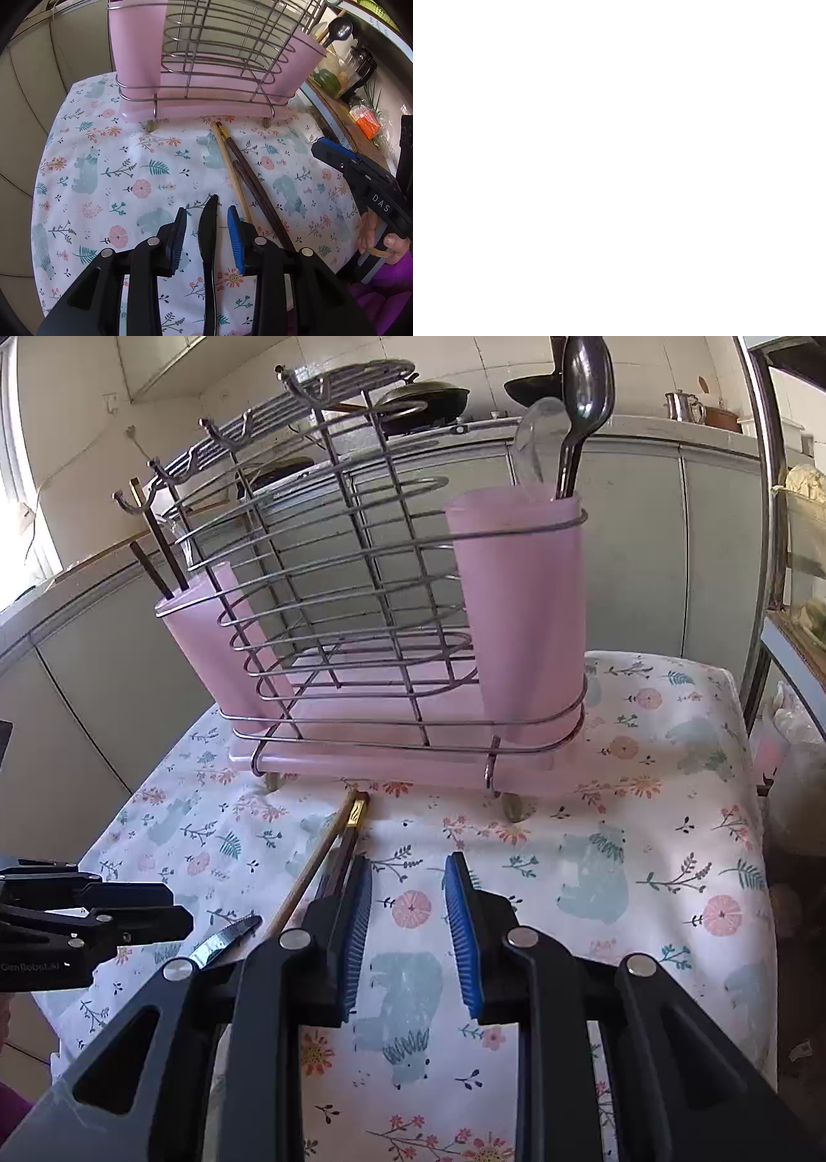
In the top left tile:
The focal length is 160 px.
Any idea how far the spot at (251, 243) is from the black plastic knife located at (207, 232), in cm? 7.6 centimeters
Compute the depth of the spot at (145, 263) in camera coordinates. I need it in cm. 6.0 centimeters
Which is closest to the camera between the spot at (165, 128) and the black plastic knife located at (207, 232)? the black plastic knife located at (207, 232)
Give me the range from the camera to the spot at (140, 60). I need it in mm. 120 millimeters
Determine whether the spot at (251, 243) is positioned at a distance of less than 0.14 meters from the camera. yes
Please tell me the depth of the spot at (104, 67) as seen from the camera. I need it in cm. 64.3 centimeters
